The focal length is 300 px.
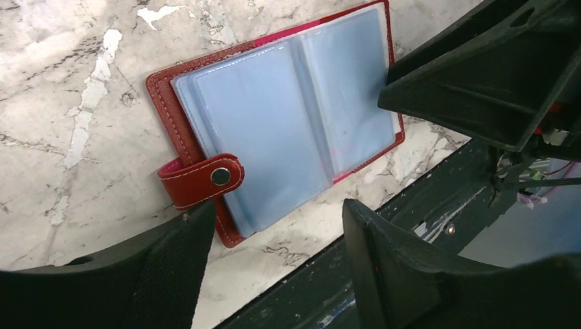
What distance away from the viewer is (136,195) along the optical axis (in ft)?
0.48

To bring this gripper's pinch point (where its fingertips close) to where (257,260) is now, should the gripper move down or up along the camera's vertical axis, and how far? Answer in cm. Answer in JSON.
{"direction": "down", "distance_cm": 4.2}

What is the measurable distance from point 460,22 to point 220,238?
18.7 centimetres

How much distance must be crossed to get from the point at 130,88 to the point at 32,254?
86 mm

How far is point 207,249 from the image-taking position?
0.13 meters

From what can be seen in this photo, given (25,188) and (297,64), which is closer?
(25,188)

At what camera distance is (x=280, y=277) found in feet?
0.68

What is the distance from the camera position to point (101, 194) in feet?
0.46

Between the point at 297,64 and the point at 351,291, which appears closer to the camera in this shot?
the point at 297,64

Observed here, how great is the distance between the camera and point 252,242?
19.0cm

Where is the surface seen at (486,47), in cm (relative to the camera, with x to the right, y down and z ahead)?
(9.1, -5.7, 13.9)

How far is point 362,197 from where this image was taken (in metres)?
0.23

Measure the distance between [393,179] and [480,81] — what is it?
4.25 inches

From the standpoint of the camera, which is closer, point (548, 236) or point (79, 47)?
point (79, 47)

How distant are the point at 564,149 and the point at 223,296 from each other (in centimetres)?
37.9

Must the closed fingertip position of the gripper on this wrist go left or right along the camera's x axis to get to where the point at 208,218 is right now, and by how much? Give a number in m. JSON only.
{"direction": "left", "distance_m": 0.031}

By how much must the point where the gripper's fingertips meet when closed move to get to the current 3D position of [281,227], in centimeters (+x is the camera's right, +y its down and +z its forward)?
(-0.1, 2.1, 4.9)

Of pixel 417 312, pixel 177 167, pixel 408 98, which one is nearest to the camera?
pixel 417 312

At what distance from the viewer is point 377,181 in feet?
0.78

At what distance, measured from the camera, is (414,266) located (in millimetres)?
66

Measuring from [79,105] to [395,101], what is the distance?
6.53 inches

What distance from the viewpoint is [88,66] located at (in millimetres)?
125

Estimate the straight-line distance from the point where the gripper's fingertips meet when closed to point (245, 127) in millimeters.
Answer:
45

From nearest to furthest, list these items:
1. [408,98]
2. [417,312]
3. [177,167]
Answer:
[417,312] < [177,167] < [408,98]

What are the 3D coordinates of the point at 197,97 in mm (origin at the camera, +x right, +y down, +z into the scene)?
(-46, -34, 143)

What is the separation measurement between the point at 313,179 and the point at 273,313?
4.13 inches

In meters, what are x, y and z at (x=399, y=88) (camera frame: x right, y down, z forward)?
(0.063, -0.047, 0.176)
